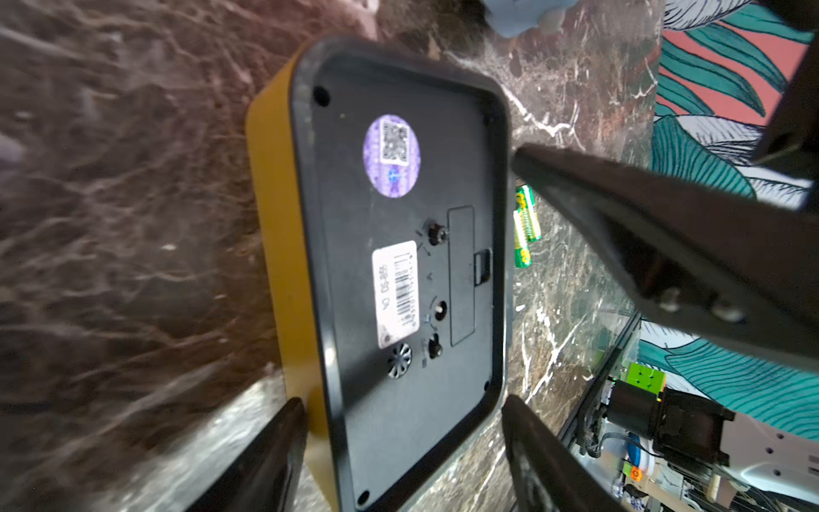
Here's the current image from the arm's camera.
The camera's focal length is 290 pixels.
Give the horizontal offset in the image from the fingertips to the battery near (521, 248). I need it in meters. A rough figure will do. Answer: right by 0.09
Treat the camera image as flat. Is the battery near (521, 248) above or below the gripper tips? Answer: above
